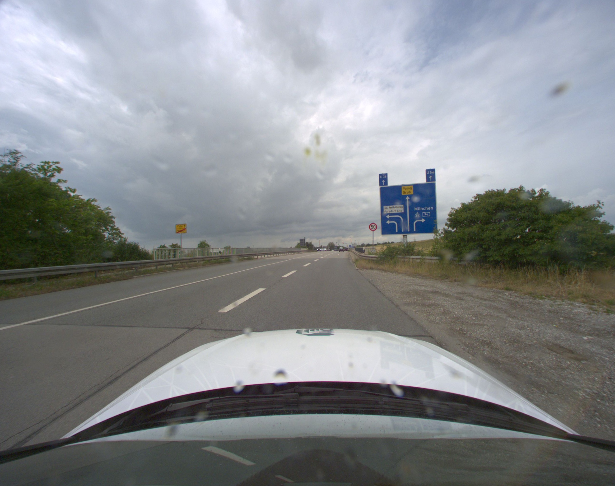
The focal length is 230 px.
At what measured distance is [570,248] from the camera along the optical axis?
610 cm

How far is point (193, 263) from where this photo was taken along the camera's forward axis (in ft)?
55.0

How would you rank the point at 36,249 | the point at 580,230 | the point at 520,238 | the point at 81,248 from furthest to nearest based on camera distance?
the point at 81,248, the point at 36,249, the point at 520,238, the point at 580,230

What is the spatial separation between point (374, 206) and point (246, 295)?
41.7 ft

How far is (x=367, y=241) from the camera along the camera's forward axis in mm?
16875

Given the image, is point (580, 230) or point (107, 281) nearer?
point (580, 230)

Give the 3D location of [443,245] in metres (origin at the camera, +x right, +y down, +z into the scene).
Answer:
(5.94, 0.16, 10.36)

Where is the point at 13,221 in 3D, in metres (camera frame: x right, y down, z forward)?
(-12.96, -0.87, 10.01)

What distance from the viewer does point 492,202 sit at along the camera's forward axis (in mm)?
7647

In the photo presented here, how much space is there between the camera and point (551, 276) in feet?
20.9

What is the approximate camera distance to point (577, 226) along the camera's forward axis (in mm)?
6006

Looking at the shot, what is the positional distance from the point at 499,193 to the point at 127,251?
2020 centimetres

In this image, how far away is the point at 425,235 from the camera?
16.1 metres

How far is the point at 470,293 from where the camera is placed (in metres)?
6.08

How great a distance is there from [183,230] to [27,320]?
11753 mm

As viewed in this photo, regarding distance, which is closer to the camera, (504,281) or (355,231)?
(504,281)

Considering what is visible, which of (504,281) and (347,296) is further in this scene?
(504,281)

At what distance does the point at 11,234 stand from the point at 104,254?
3.84 meters

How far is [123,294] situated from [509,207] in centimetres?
1260

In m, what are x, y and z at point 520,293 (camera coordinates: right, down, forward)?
(5.45, 1.34, 6.00)

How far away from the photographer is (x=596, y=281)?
5.86 meters

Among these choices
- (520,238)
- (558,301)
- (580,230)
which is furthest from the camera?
(520,238)

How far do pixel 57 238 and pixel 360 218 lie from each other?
1750cm
